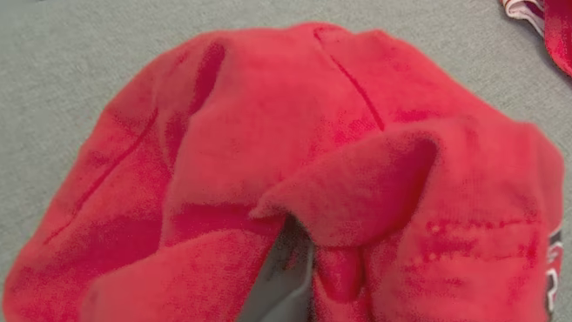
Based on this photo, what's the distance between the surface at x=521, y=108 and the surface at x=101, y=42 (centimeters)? 24 cm.
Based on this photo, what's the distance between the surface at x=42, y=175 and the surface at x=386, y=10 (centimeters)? 22 cm.
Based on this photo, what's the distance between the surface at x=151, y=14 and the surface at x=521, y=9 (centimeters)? 24 cm.
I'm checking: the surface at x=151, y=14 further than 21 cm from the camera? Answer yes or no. Yes.
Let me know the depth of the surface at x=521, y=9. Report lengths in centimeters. 28 cm.
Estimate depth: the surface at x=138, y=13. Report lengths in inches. 11 in.
